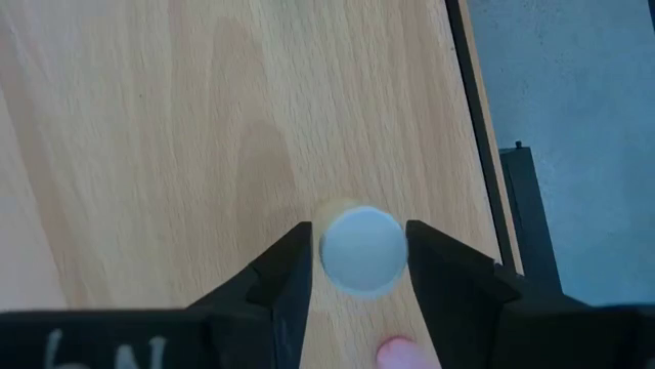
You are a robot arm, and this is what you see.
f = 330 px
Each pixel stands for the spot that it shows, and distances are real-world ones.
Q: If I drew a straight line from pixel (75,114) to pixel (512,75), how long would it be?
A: 1255mm
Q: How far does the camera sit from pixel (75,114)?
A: 146mm
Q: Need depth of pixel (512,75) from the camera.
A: 1106mm
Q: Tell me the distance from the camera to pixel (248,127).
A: 155mm
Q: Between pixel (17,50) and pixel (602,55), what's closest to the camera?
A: pixel (17,50)
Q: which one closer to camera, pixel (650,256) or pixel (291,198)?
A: pixel (291,198)
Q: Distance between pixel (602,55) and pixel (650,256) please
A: 751mm
